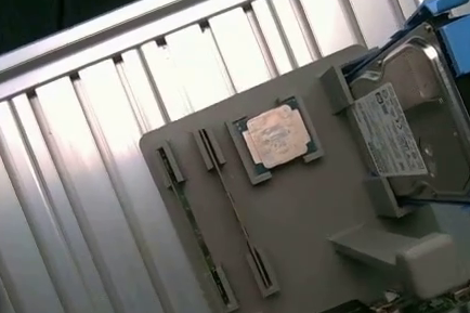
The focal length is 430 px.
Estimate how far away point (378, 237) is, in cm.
30.6
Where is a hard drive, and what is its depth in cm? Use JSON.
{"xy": [432, 125], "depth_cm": 23.8}
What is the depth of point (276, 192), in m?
0.357
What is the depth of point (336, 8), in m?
0.364
